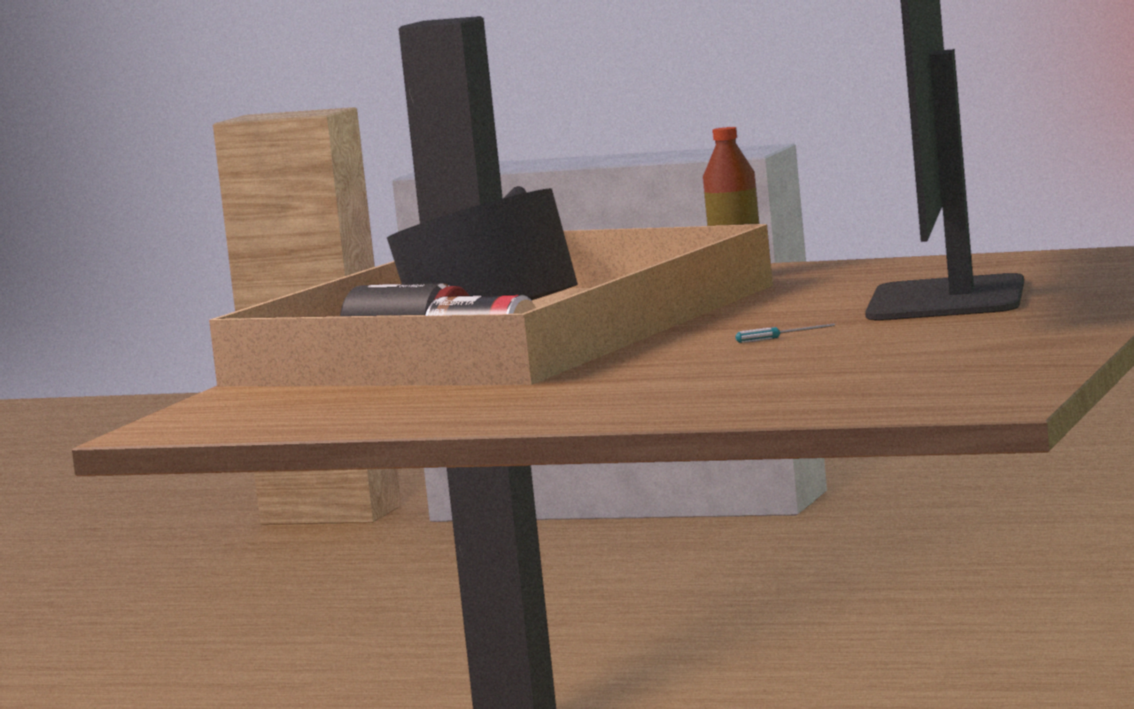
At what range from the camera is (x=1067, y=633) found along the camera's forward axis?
221.84 inches

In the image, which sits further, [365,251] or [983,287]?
[365,251]

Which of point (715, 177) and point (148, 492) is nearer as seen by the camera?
point (715, 177)

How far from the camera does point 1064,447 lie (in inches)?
282.43

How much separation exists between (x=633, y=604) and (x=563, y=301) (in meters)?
2.783

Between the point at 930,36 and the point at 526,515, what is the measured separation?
176.6cm

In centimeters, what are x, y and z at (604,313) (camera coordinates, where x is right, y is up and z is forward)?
(4.1, 4.5, 350.7)

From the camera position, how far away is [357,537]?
700.0 centimetres

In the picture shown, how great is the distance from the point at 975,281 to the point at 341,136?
351.6 centimetres

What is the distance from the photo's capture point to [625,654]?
19.017 feet

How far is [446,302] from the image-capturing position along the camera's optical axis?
3500mm

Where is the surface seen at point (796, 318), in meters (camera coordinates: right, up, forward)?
(0.257, 0.040, 3.617)

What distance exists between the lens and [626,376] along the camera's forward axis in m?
3.359

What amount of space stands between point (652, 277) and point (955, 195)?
350 mm

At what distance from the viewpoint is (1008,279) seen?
12.058 ft

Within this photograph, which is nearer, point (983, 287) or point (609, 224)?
point (983, 287)

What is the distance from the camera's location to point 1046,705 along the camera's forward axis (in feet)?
17.108
